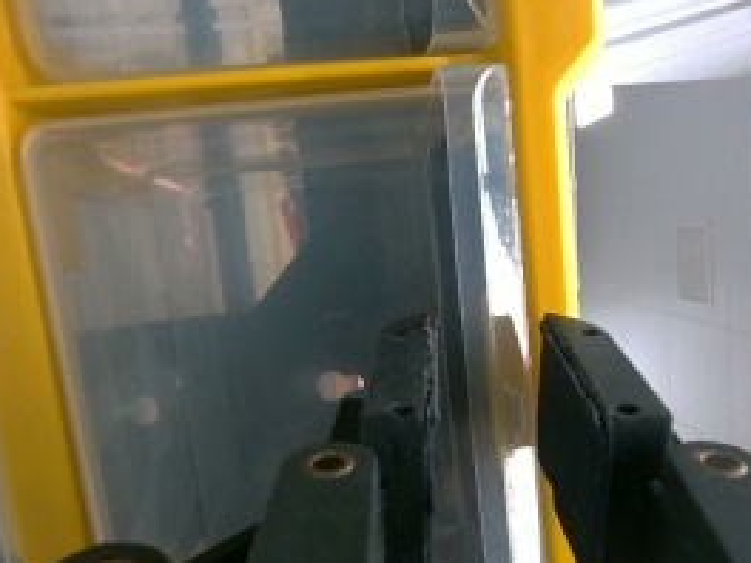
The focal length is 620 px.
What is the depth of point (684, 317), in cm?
231.0
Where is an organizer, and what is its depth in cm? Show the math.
Pixel: (103, 32)
Edges: (27, 34), (490, 34)
Apparent size = 490 - 27 = 463 px
Real size ≈ 7.8 cm
Distance from the camera = focal length × real size / apparent size = 620 × 7.8 / 463 = 10.4 cm
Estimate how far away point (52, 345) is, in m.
0.106
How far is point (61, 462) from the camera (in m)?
0.107
